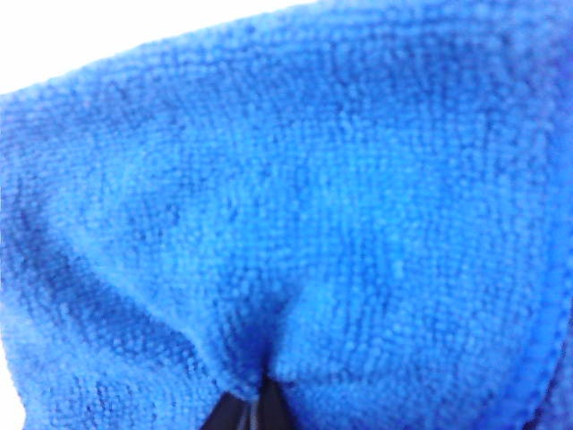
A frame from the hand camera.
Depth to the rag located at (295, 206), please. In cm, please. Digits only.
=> 8.0
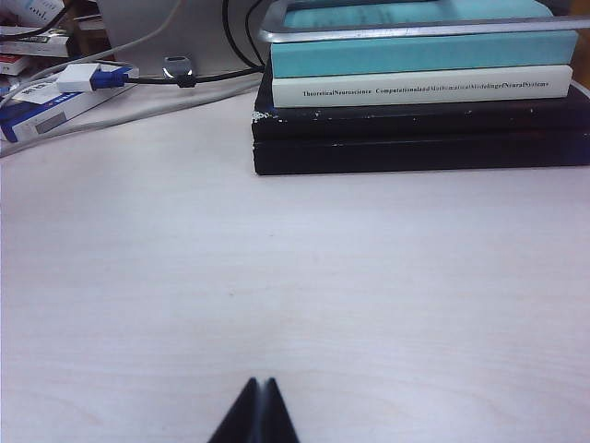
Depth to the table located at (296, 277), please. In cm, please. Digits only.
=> 28.4
